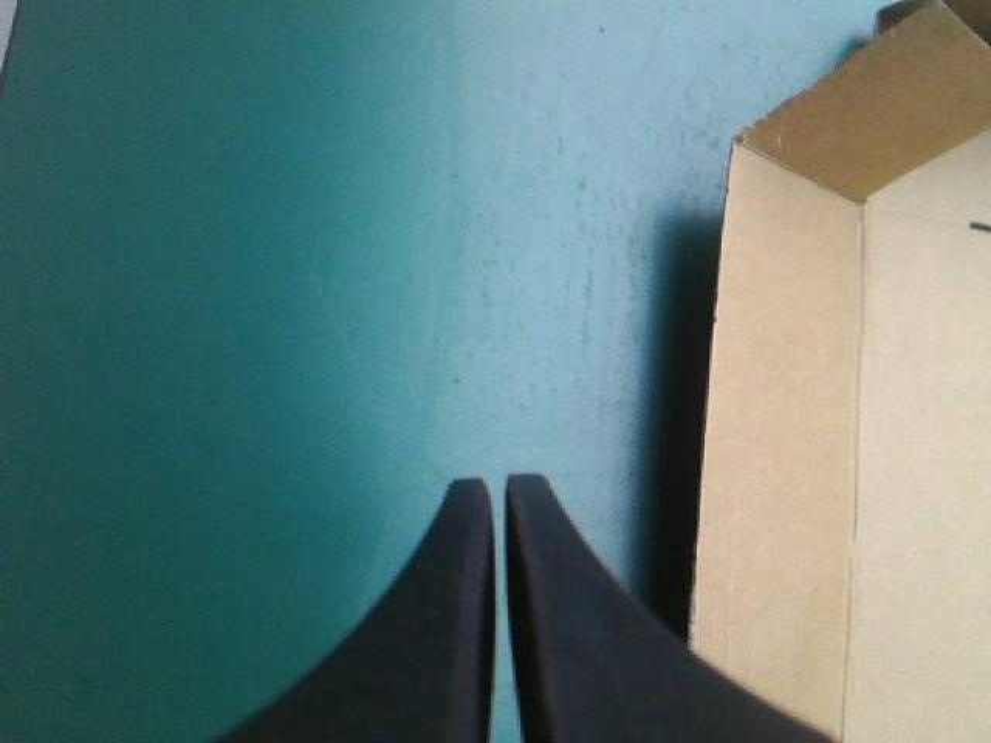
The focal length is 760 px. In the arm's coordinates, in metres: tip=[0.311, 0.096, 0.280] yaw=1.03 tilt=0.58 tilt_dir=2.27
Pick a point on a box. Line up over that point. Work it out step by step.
Box: at (841, 602)
Going straight down, the gripper lands at: (392, 496)
Offset right in the picture ≈ 0.204 m
Offset up in the picture ≈ -0.054 m
Picture right, in the arm's axes = (cos(yaw), sin(yaw)) = (cos(1.03), sin(1.03)) = (0.515, 0.857)
Picture up, in the arm's axes = (-sin(yaw), cos(yaw)) = (-0.857, 0.515)
Move = offset right × picture right + offset up × picture up = 0.204 × (0.515, 0.857) + (-0.054) × (-0.857, 0.515) = (0.151, 0.147) m
Target = tip + move = (0.311, 0.096) + (0.151, 0.147) = (0.462, 0.243) m
Distance to move = √(0.151² + 0.147²) = 0.211 m
Lined up before the move (within 0.02 m)? 0.211 ≥ 0.02, so no
